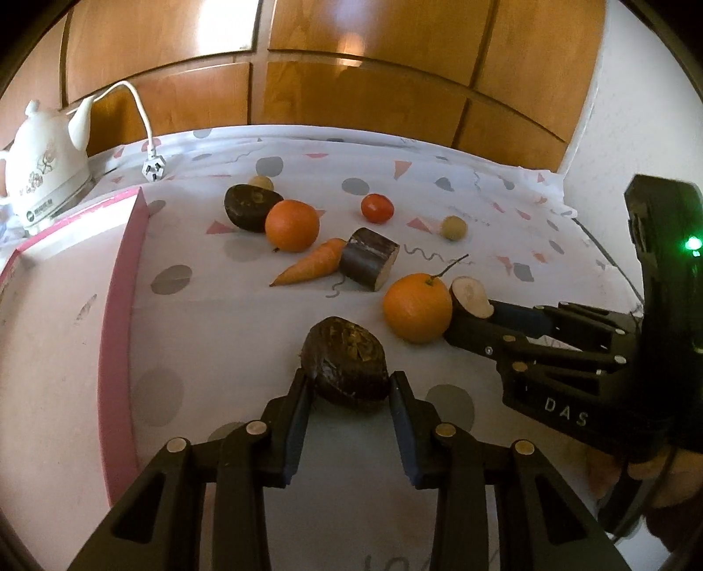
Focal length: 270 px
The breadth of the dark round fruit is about 0.040 m.
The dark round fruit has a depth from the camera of 0.104 m.
